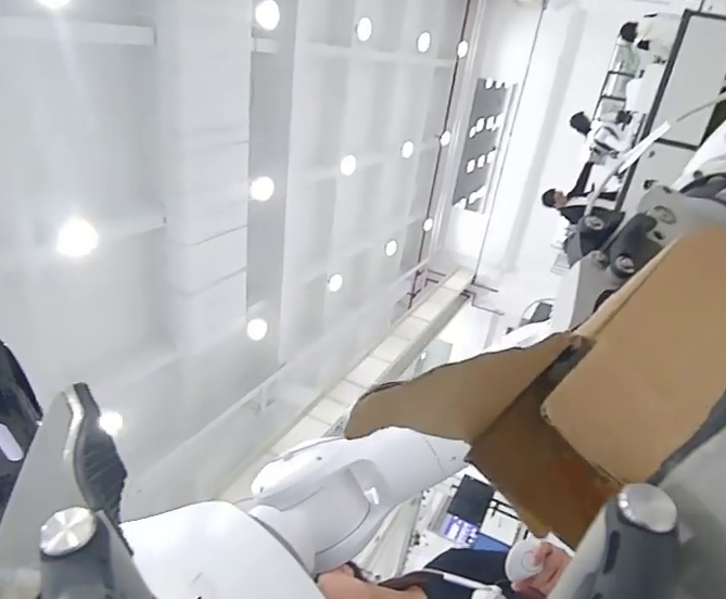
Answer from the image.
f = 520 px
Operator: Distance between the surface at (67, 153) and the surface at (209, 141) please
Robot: That's roughly 119.7 cm.
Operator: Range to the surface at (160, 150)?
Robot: Roughly 438.8 cm.
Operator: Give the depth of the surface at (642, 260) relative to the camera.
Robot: Roughly 23.4 cm.
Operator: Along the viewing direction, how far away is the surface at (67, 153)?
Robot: About 383.0 cm from the camera.
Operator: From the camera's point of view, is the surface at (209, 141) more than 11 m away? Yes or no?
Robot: No.
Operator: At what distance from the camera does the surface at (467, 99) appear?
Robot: 718.4 cm.
